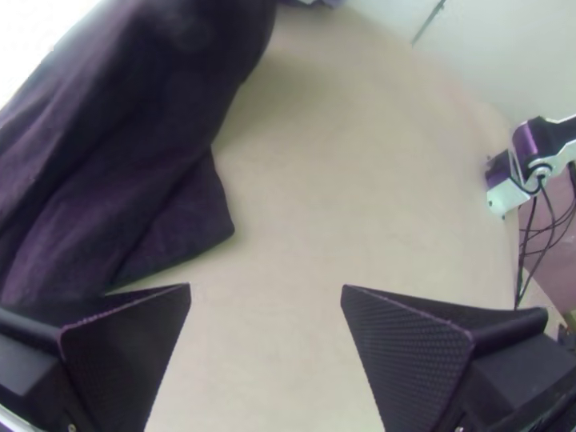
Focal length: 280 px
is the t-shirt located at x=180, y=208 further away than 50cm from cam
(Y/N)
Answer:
N
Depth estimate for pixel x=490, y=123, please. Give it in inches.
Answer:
16.9in
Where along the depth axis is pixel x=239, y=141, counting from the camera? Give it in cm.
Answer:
25.1cm
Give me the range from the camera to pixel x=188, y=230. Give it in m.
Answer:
0.207m
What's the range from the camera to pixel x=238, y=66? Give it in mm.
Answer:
221mm
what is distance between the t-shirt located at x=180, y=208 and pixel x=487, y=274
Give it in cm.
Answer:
36.7cm
